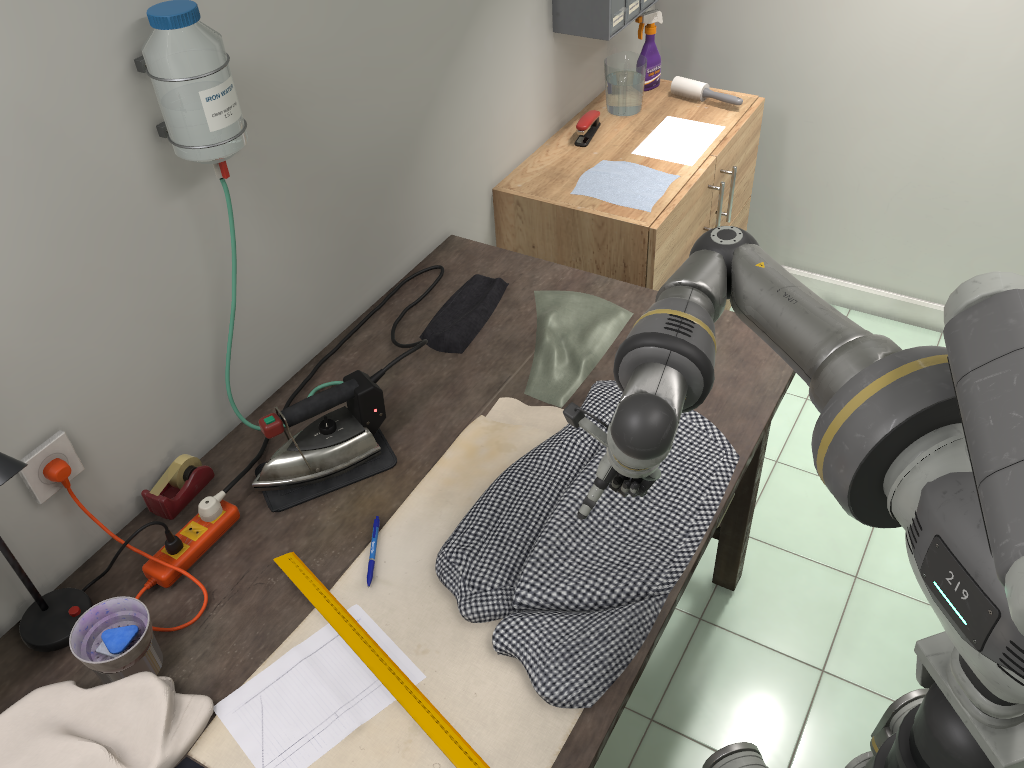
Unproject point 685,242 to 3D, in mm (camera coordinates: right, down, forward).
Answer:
(453, -370, 2343)

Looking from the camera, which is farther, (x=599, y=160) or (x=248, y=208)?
(x=599, y=160)

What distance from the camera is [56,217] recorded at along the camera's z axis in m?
1.244

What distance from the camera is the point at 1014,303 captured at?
2.488ft

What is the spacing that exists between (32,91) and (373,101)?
2.376 ft

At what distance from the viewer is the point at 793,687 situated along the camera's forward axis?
2.079 m

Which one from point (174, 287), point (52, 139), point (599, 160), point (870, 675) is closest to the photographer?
point (52, 139)

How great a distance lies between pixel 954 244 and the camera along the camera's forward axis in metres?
2.825

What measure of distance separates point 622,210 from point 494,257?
34.5cm

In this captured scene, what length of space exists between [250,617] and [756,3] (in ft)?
7.533

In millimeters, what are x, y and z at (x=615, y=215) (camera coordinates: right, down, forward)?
(249, -405, 2158)

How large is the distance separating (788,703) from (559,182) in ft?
4.485

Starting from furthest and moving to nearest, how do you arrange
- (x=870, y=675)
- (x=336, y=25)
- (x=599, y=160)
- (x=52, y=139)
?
(x=599, y=160) > (x=870, y=675) > (x=336, y=25) > (x=52, y=139)

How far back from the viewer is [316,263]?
1.766 metres

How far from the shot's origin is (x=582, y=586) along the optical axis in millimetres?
1347

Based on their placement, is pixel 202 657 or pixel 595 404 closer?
pixel 202 657

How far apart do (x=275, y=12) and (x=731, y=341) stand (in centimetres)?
103.9

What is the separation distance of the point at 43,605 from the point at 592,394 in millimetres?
973

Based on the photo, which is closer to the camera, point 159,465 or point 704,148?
point 159,465

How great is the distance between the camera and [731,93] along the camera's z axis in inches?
103.87

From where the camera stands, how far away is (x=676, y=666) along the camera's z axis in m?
2.135

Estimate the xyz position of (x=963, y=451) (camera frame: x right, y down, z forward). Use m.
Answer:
(0.417, 0.062, 0.829)

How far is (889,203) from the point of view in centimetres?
285.2
